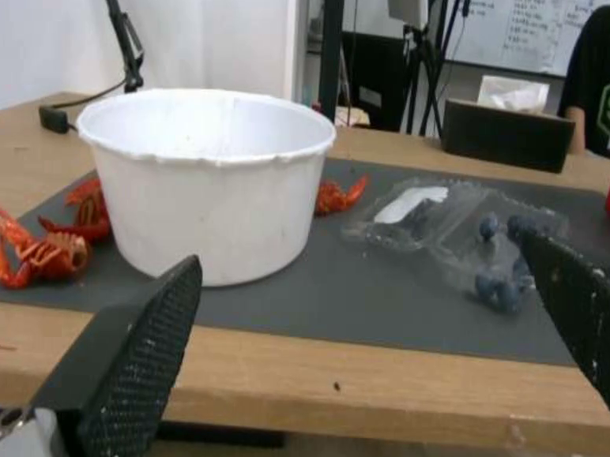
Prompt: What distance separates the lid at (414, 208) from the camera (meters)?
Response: About 0.418 meters.

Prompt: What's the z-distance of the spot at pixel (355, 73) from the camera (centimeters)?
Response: About 268.9 centimeters.

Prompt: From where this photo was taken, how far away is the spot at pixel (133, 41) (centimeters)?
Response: About 68.8 centimeters.

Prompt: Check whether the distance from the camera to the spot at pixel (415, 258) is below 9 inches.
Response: No.

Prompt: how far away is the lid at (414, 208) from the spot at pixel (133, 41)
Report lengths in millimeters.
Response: About 550 millimeters.

